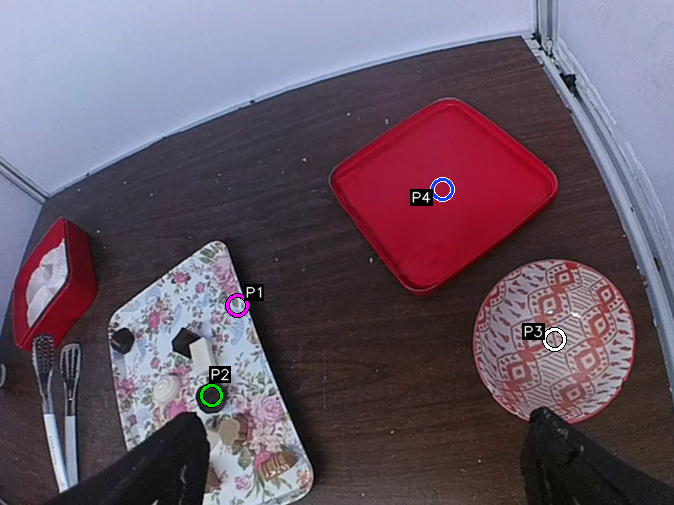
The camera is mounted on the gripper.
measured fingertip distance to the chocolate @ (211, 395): 28.5 centimetres
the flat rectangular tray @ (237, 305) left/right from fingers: 13.2 centimetres to the left
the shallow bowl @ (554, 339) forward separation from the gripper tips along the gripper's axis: 12.9 centimetres
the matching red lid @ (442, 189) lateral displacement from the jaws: 8.3 centimetres to the right
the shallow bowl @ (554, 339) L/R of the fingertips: right
